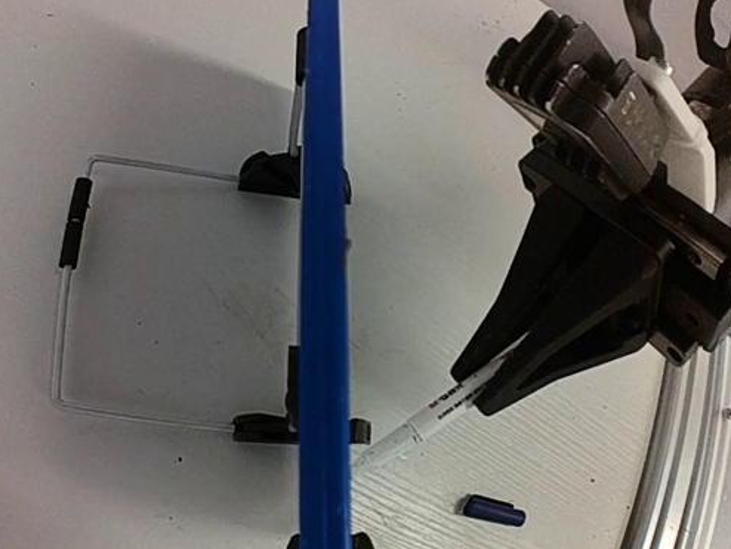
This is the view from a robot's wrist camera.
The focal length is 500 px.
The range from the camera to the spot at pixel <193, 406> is 25 cm.
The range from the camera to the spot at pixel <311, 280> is 6 cm.
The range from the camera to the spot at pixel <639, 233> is 16 cm.
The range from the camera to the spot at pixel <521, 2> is 56 cm.
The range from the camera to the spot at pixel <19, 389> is 22 cm.
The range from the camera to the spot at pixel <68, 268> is 26 cm.
